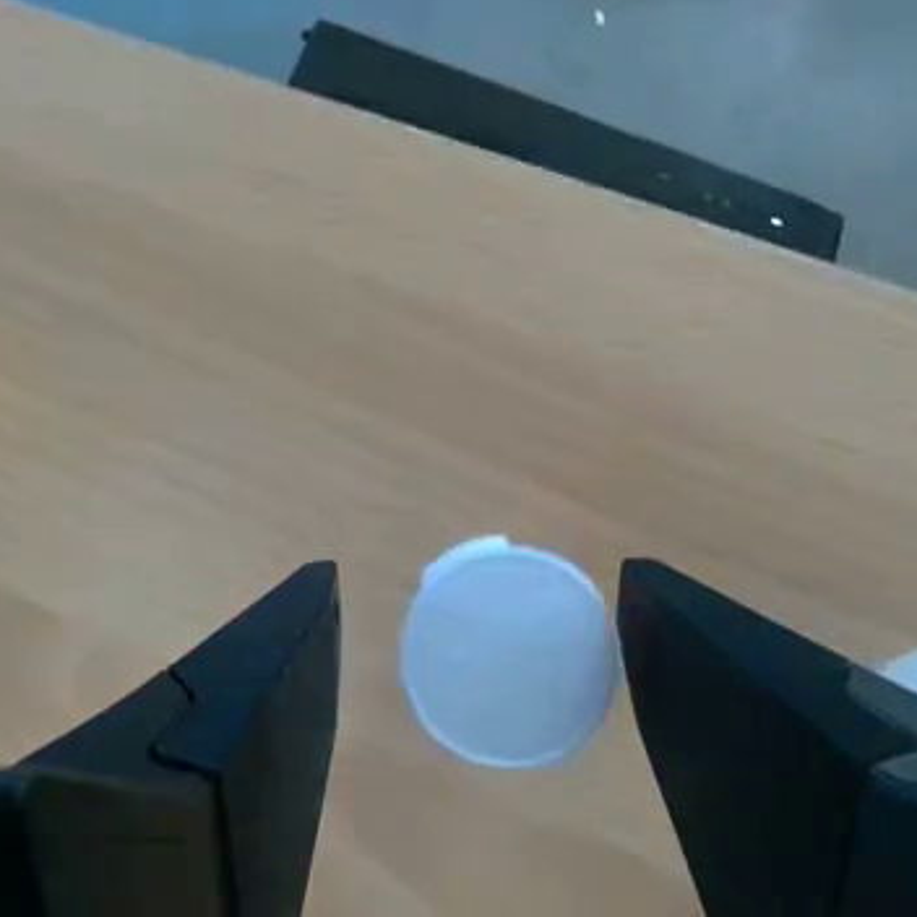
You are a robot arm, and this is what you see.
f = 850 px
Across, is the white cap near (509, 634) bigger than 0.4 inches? Yes.
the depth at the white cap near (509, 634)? 3.8 inches.
